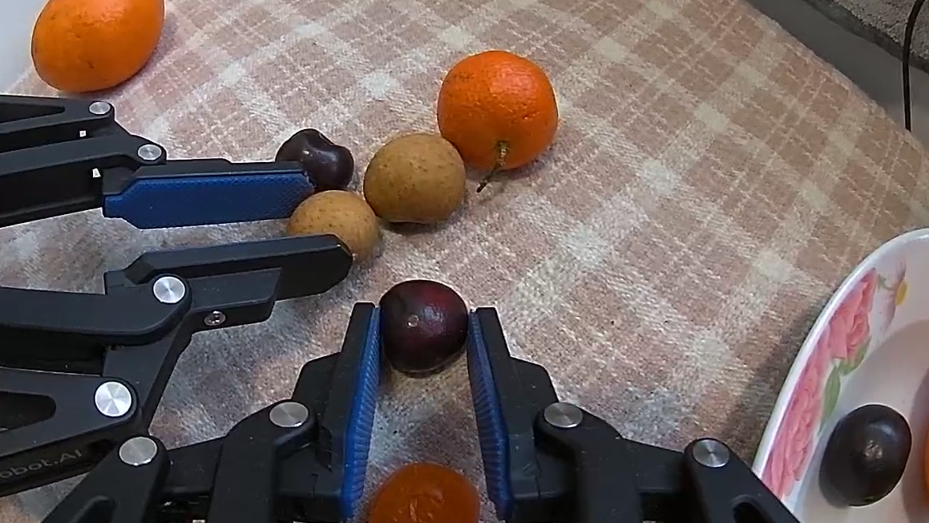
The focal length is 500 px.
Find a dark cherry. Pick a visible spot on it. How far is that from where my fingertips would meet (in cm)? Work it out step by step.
Where the fingertips would meet: at (422, 333), depth: about 12.9 cm
Dark cherry: at (422, 314), depth: about 11.5 cm
Ahead = object depth - fingertip depth = 11.5 - 12.9 = -1.4 cm
Right of the fingertips: about 0.0 cm
Down from the fingertips: about -0.9 cm
Total distance = sqrt(ahead^2 + right^2 + down^2) = sqrt((-1.4)^2 + 0.0^2 + (-0.9)^2) = 1.7 cm
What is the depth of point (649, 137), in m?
0.155
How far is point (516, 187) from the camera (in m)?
0.151
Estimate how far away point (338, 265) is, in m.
0.125
